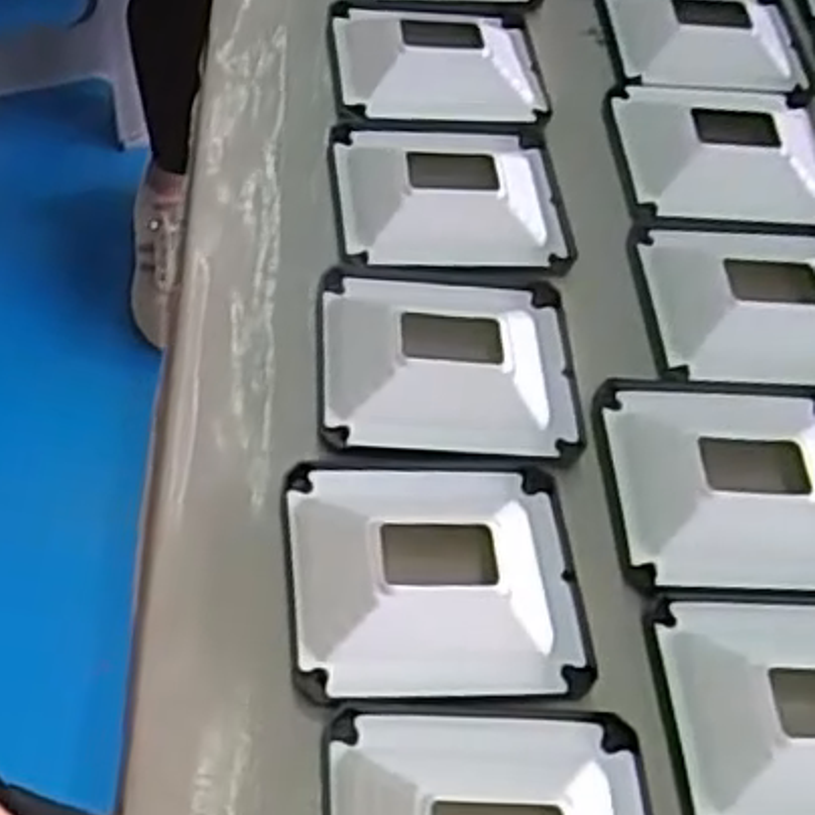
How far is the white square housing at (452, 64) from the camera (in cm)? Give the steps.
Endpoints: (332, 62), (540, 75)
Actual size: about 8.1 cm
Apparent size = sqrt((540 - 332)^2 + (75 - 62)^2) = 208 px
Focal length: about 1170 px
Depth = focal length * actual size / apparent size = 1170 * 8.1 / 208 = 45.6 cm
